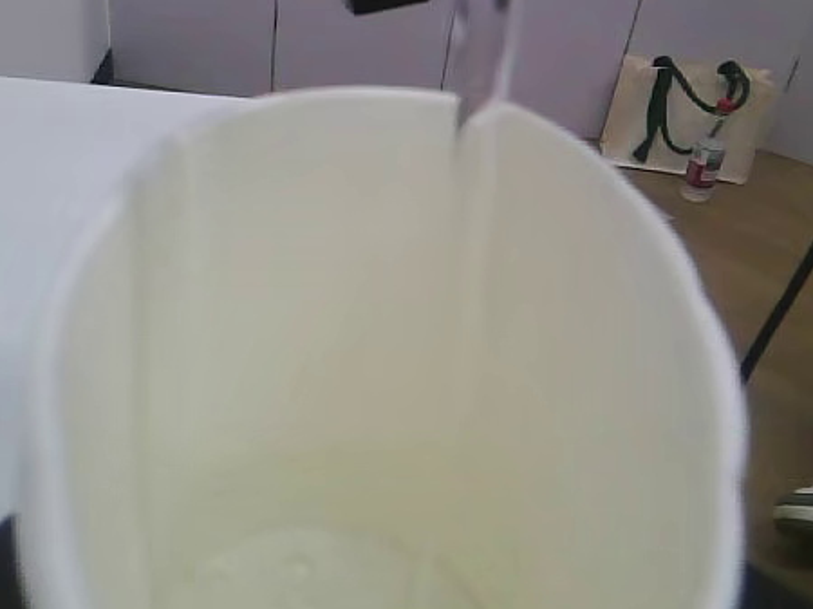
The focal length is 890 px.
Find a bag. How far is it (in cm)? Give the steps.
Pixel: (687, 109)
Opposite edges: (611, 104), (766, 127)
Size in the image = sqrt((766 - 611)^2 + (127 - 104)^2) = 157 px
True size ≈ 37.1 cm
Depth = focal length * true size / size in the image = 890 * 37.1 / 157 = 210.3 cm
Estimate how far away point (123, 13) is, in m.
1.901
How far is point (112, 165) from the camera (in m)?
0.403
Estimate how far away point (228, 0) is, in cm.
191.4
